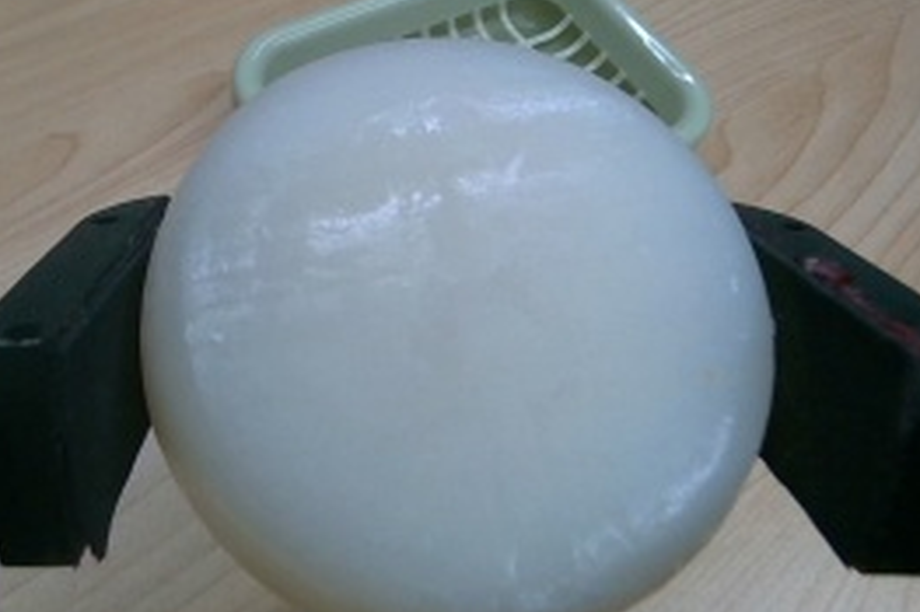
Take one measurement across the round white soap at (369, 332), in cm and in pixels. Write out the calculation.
Actual size ≈ 6.3 cm
Endpoints: (145, 332), (771, 332)
Size in pixels = 771 − 145 = 626 px
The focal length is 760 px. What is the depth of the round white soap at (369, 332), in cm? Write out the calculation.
Depth = focal length × actual size / size in pixels = 760 × 6.3 / 626 = 7.6 cm
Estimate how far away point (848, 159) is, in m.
0.25
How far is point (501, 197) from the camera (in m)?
0.07
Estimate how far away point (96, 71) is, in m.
0.23
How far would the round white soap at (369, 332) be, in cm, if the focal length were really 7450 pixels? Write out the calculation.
Depth = focal length × actual size / size in pixels = 7450 × 6.3 / 626 = 75.0 cm
